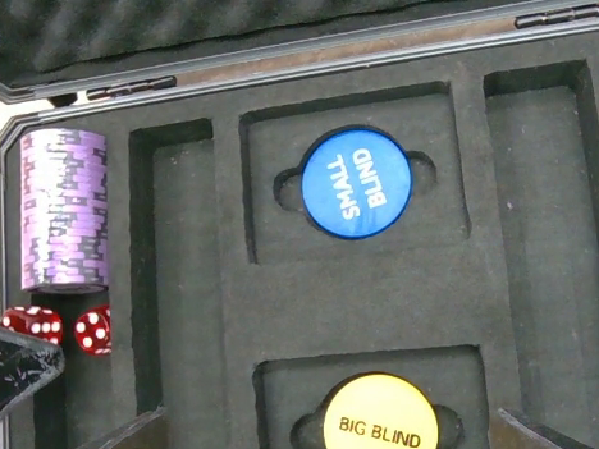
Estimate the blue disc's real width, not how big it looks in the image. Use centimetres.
4.8 cm
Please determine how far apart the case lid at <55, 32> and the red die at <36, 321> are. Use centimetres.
13.1 cm
